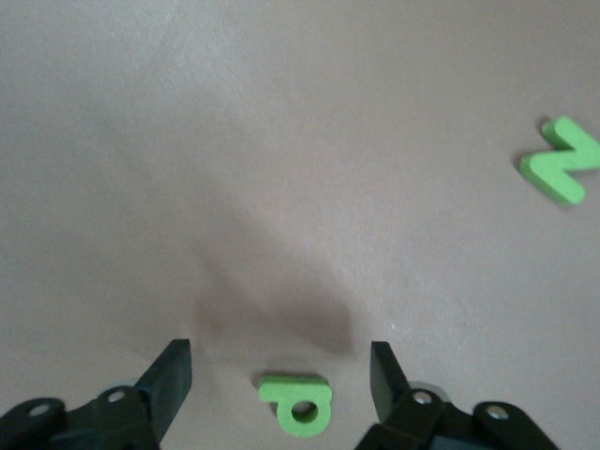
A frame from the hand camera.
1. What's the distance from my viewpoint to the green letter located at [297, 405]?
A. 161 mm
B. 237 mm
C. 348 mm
A
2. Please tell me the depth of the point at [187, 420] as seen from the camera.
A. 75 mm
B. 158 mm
B
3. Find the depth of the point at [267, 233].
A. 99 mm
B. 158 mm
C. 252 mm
B
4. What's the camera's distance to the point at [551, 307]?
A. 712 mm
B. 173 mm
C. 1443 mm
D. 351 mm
B
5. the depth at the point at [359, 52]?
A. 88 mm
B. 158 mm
B
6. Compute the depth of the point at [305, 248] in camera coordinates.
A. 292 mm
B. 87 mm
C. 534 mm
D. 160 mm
D
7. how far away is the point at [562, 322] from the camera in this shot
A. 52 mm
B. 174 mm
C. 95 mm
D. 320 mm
B
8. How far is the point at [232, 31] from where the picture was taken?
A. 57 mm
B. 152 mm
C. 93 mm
B
